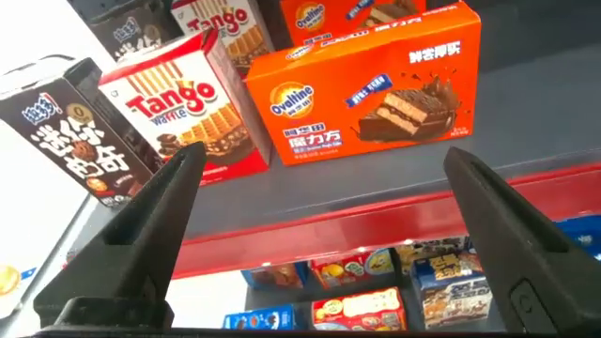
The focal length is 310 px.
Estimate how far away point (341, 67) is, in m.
0.23
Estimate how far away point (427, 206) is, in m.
0.24
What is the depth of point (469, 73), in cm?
22.7
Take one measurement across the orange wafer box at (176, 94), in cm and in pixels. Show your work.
True size: about 13.7 cm
Opposite edges: (152, 48), (221, 180)
Apparent size = sqrt((221 - 152)^2 + (180 - 48)^2) = 149 px
